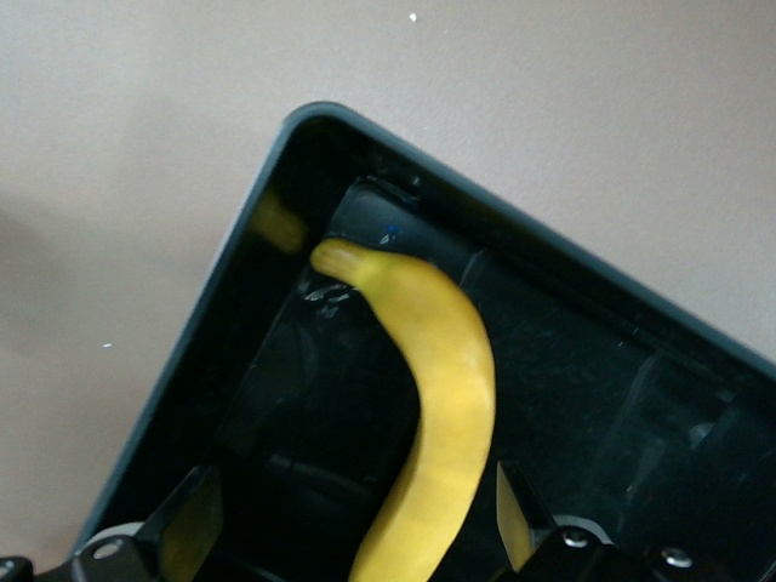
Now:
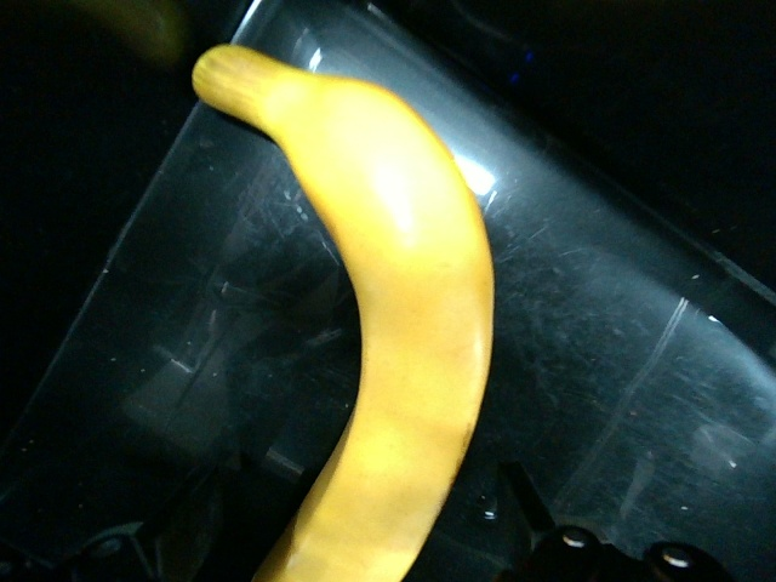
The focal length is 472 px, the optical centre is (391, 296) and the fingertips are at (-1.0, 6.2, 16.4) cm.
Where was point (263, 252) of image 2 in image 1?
[350, 348]
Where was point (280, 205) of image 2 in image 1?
[360, 320]
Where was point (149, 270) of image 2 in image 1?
[279, 365]
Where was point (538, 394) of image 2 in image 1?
[528, 423]
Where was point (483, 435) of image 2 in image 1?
[494, 452]
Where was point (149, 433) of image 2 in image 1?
[280, 465]
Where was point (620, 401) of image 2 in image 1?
[580, 424]
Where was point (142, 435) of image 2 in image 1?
[278, 470]
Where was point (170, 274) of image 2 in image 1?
[292, 367]
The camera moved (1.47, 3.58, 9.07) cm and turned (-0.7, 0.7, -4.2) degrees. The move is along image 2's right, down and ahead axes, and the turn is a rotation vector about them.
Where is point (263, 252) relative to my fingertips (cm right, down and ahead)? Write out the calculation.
In image 1: (350, 348)
Lens distortion: small
With the camera's turn undone = (350, 348) rotated by (0.7, -0.7, 4.2) degrees = (341, 339)
Shift in y = 339 - 252 = 87 px
Pixels from centre = 339 - 296 = 43 px
Depth = (focal length × move down - pixels from centre × move ahead) / shift = (472 × 3.58 - 43 × 9.07) / 87 = (1689.76 - 390.01) / 87 = 1299.75 / 87 = 14.9 cm
Right of the camera = (x - centre x) × depth / focal length = (263 - 391) × 14.9 / 472 = -4.0 cm
Down from the camera = (y - centre y) × depth / focal length = (252 - 296) × 14.9 / 472 = -1.4 cm
From the fingertips = (right, down, depth) - fingertips = (-4.0, -1.4, 14.9) - (-1.0, 6.2, 16.4) = (-3.0, -7.6, -1.5) cm
If I closed now, would that point be between the fingertips? no
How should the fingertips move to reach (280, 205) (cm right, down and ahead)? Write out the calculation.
In image 1: (360, 320)
Lens distortion: small
With the camera's turn undone = (360, 320) rotated by (0.7, -0.7, 4.2) degrees = (353, 312)
Shift in y = 312 - 205 = 107 px
Pixels from centre = 312 - 296 = 16 px
Depth = (focal length × move down - pixels from centre × move ahead) / shift = (472 × 3.58 - 16 × 9.07) / 107 = (1689.76 - 145.12) / 107 = 1544.64 / 107 = 14.4 cm
Right of the camera = (x - centre x) × depth / focal length = (280 - 391) × 14.4 / 472 = -3.4 cm
Down from the camera = (y - centre y) × depth / focal length = (205 - 296) × 14.4 / 472 = -2.8 cm
From the fingertips = (right, down, depth) - fingertips = (-3.4, -2.8, 14.4) - (-1.0, 6.2, 16.4) = (-2.4, -9.0, -2.0) cm
If I closed now, would that point be between the fingertips? no
